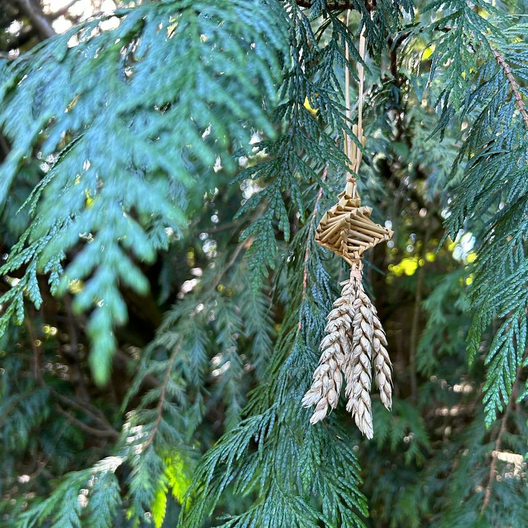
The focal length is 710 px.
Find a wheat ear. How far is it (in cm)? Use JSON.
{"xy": [361, 360], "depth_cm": 35.4}
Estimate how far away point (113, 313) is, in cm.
24.3
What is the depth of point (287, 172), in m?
0.39
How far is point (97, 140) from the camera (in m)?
0.28
